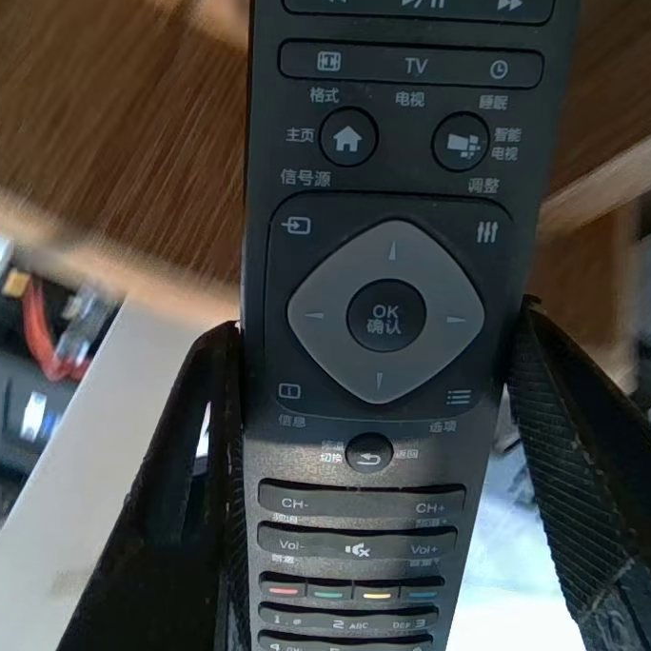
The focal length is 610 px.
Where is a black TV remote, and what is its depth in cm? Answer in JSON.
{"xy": [409, 57], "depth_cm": 9.2}
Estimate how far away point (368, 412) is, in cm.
10.9
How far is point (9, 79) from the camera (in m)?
0.176
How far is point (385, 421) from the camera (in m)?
0.110
